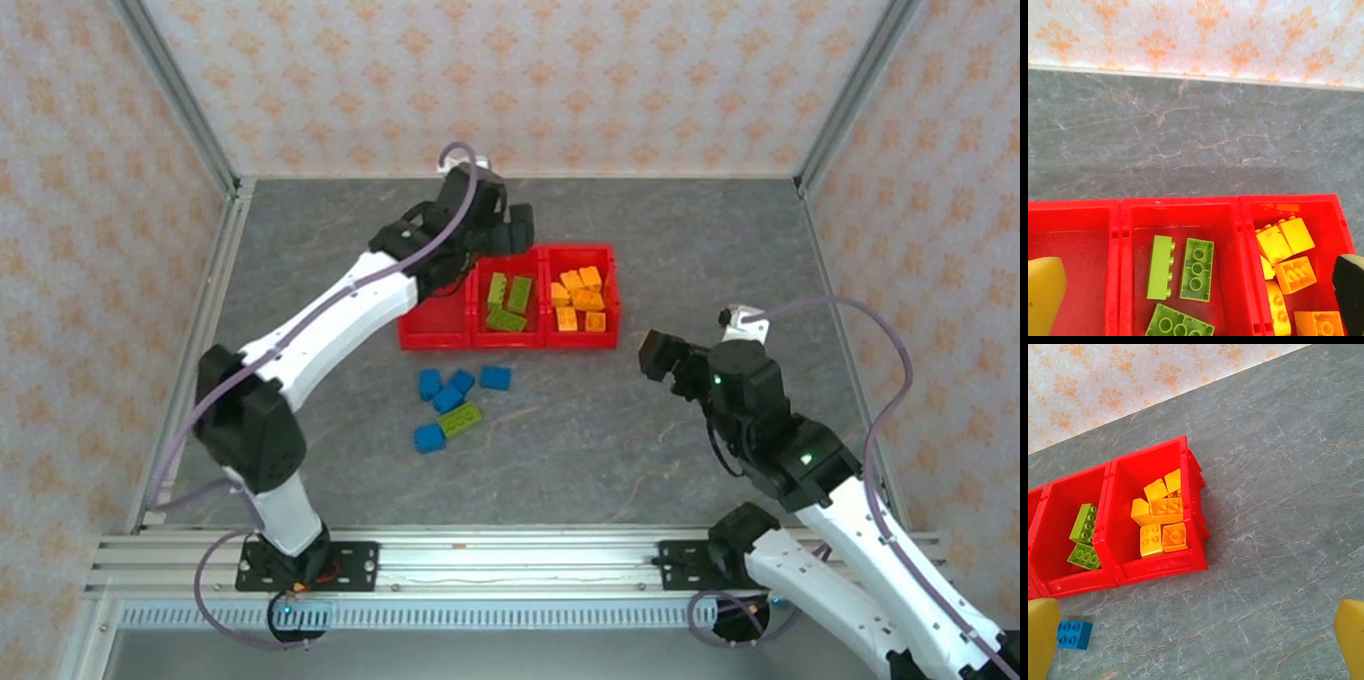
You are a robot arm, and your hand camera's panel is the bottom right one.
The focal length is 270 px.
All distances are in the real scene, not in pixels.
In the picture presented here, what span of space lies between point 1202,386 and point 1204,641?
19.01 inches

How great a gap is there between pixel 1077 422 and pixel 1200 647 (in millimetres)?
587

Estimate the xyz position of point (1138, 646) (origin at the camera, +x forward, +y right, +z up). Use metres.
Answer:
(0.330, -0.069, -0.162)

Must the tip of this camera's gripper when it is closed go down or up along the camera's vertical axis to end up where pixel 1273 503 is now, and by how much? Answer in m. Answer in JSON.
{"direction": "up", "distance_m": 0.045}

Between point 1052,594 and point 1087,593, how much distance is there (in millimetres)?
45

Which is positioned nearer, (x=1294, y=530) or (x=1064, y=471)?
(x=1294, y=530)

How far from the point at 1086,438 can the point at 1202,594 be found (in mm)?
482

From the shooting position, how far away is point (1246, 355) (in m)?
0.549

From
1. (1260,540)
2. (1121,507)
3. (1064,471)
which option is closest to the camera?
(1260,540)

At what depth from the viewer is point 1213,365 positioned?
1.849ft

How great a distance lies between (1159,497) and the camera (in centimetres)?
39.8

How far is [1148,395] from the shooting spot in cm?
60.7

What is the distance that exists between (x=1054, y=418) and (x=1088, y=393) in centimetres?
11.7

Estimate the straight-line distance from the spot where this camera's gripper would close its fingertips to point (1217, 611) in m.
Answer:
0.238

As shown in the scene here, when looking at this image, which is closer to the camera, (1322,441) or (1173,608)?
(1173,608)

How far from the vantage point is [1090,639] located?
359 mm

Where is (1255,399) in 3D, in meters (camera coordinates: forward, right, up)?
(0.486, 0.106, 0.201)

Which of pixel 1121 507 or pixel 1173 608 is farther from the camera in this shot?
pixel 1121 507

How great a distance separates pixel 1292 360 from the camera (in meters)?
0.506

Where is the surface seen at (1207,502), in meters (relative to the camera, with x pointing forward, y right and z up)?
(0.404, 0.016, 0.014)

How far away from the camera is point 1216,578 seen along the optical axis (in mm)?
338

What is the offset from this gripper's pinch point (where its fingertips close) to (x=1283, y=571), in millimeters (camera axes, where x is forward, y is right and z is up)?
(218, 99, -34)

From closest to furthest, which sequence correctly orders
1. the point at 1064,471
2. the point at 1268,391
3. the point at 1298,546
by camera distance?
1. the point at 1298,546
2. the point at 1268,391
3. the point at 1064,471

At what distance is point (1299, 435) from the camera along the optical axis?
40.6cm

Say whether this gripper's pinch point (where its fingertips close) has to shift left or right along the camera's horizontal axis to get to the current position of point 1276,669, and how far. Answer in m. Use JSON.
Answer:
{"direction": "right", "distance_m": 0.077}

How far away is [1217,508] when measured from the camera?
0.392 metres

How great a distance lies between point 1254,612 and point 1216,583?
0.057m
